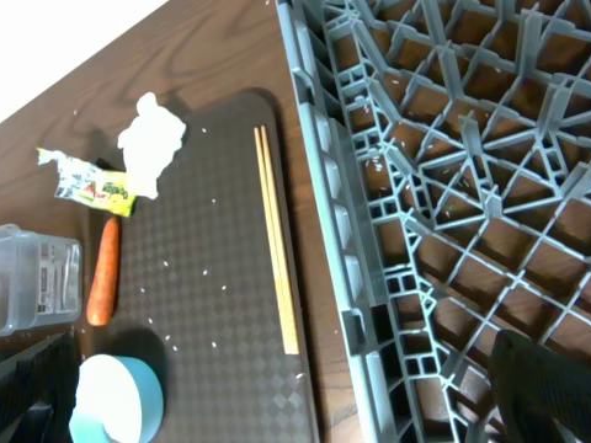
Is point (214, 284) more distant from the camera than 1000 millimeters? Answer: no
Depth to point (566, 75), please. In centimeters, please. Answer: Depth: 30.0 centimeters.
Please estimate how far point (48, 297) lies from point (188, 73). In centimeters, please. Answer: Around 33.5 centimeters, point to point.
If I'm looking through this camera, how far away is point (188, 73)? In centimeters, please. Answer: It's 50.5 centimeters away.
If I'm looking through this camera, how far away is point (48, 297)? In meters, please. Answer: Its depth is about 0.494 meters.
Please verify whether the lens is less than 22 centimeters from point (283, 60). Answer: no
